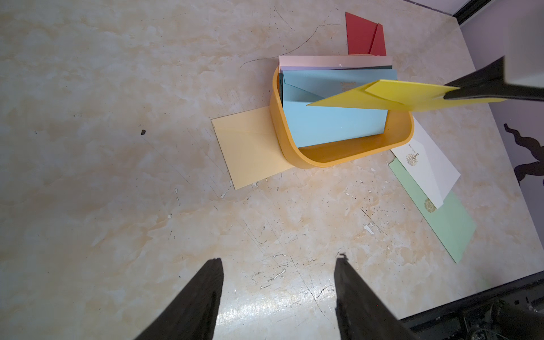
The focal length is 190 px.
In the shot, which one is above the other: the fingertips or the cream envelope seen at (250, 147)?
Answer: the cream envelope seen at (250, 147)
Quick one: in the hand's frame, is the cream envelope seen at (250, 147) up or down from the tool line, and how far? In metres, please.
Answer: 0.029 down
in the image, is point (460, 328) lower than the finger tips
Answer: yes
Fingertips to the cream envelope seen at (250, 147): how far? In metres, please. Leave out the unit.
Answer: 0.227
